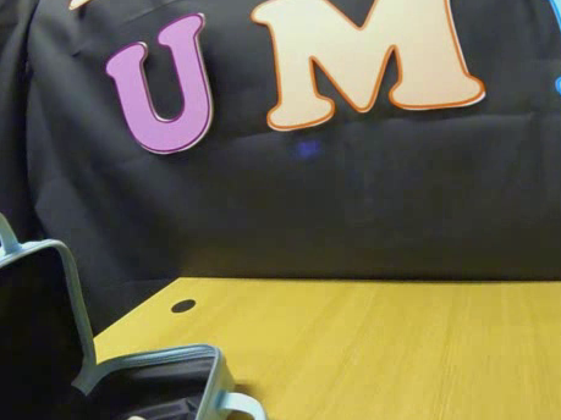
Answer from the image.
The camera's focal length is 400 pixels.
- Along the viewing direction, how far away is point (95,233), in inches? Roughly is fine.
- Looks like 42 inches.
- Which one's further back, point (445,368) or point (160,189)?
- That would be point (160,189).
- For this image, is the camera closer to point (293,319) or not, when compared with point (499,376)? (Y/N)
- N
